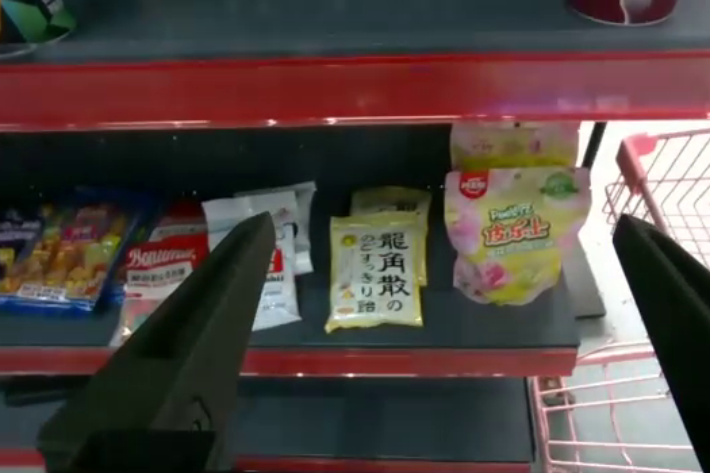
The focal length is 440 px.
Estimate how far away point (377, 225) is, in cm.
67.9
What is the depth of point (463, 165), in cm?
58.9
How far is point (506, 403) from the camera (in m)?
0.963
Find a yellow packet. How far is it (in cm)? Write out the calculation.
Pixel: (375, 297)
Edge pixels: (332, 272), (415, 272)
Apparent span = 415 − 332 = 83 px
Real span ≈ 12.2 cm
Depth = focal length × real span / apparent span = 440 × 12.2 / 83 = 64.7 cm
